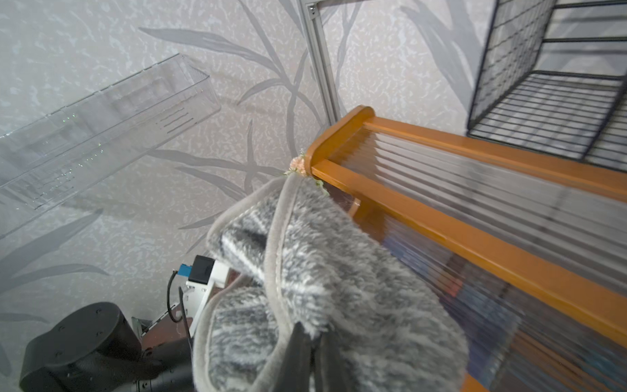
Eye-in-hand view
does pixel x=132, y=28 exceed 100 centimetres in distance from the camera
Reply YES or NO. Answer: NO
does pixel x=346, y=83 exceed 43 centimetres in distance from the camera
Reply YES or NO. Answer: YES
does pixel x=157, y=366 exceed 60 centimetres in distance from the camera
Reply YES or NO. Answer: NO
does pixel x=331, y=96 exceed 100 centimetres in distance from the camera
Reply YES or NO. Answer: NO
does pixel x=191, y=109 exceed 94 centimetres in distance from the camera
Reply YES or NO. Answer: NO
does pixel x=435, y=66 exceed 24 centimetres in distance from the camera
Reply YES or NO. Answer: YES
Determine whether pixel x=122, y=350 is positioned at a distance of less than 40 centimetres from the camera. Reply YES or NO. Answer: YES
